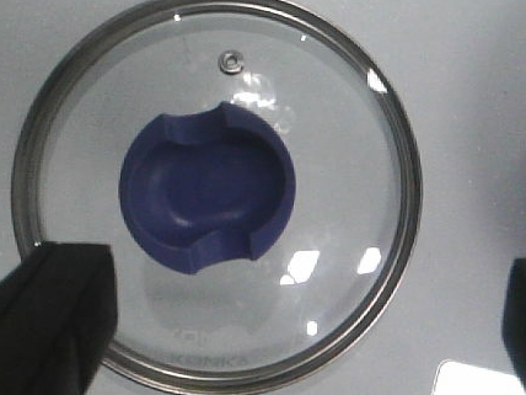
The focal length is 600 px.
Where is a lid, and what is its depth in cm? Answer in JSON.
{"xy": [216, 137], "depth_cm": 21.9}
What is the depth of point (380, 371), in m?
0.265
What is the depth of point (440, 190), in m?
0.272
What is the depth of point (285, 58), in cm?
27.2
